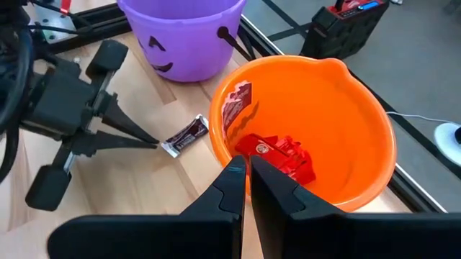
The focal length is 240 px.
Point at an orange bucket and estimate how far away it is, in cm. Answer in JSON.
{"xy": [361, 137], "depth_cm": 23.6}
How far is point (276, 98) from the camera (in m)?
0.288
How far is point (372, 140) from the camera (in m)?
0.222
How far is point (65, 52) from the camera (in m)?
0.423
